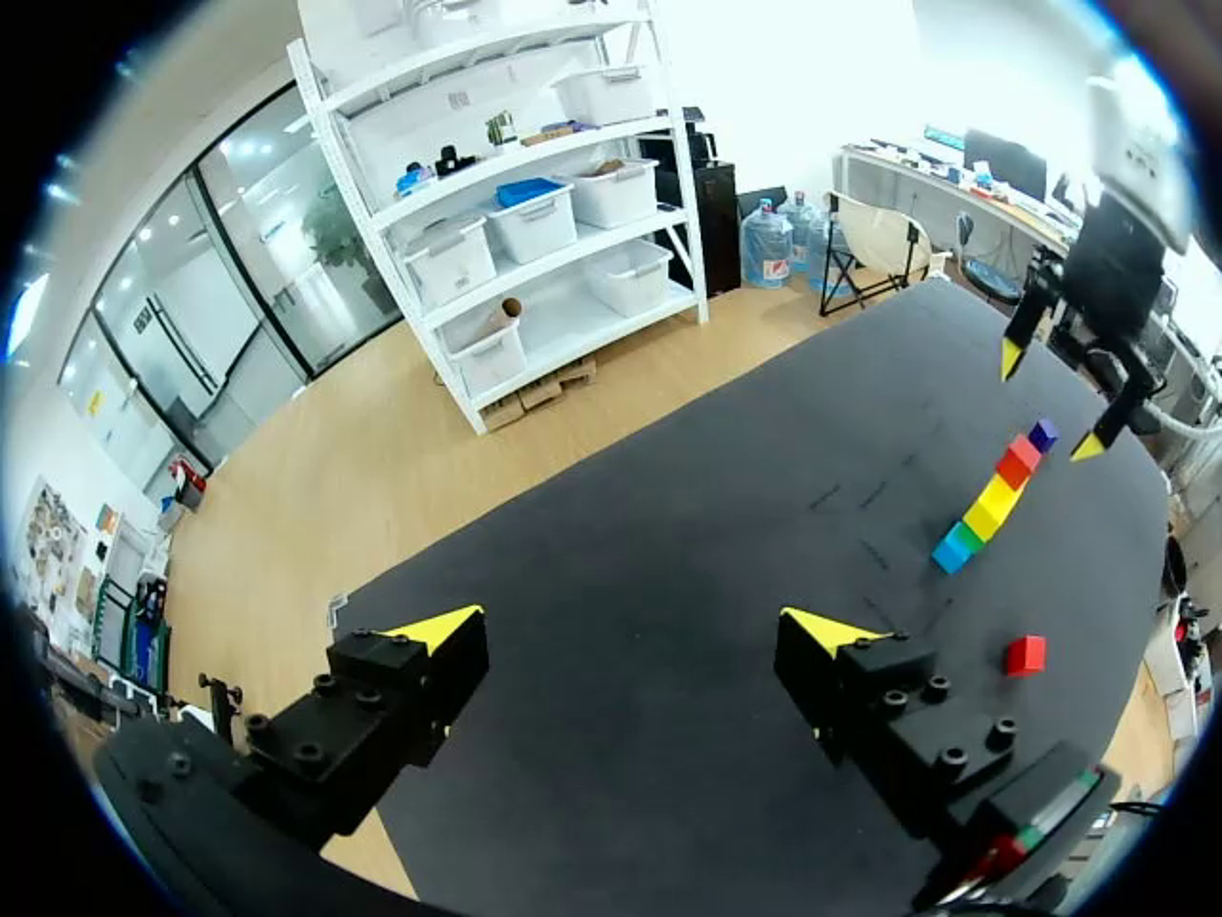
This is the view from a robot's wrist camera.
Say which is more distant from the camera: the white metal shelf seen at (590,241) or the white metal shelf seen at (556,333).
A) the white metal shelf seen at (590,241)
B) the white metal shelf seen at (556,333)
B)
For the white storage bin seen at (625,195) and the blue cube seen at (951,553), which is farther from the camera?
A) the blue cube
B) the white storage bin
B)
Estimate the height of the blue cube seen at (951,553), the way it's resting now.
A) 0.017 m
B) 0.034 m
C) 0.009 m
B)
